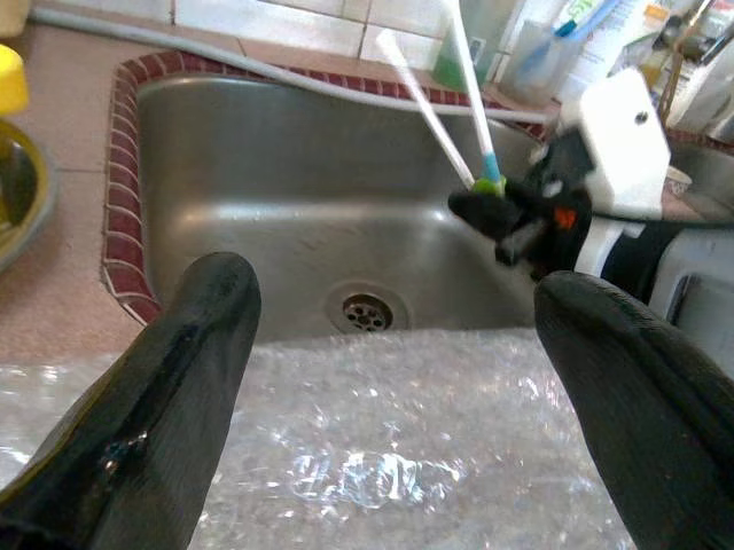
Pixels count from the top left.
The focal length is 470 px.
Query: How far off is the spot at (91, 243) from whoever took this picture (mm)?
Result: About 198 mm from the camera.
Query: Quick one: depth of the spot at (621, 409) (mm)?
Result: The depth is 75 mm.
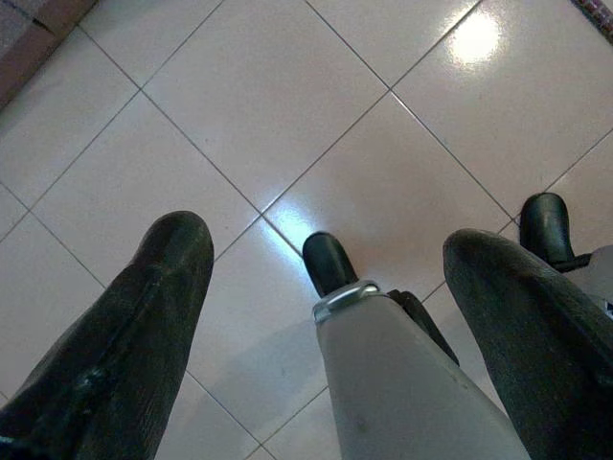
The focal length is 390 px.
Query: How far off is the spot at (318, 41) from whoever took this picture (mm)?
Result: About 616 mm from the camera.
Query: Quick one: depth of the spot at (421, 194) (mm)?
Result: The depth is 629 mm.
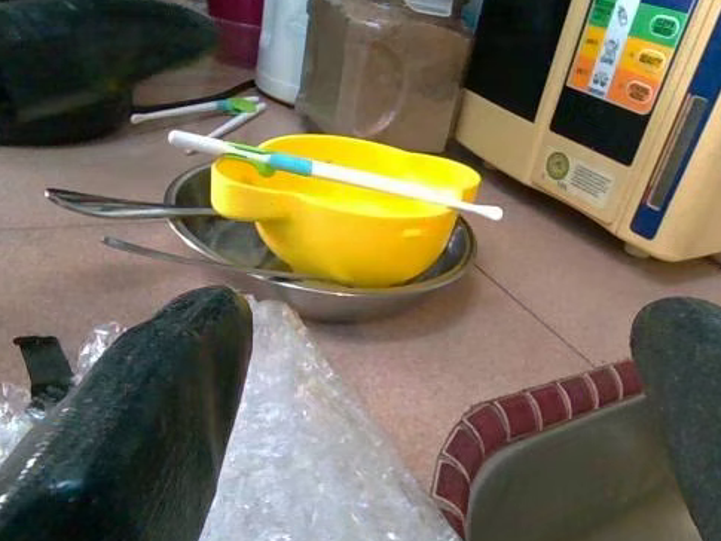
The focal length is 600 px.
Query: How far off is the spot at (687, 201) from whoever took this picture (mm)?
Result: About 345 mm from the camera.
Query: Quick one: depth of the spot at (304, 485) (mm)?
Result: The depth is 137 mm.
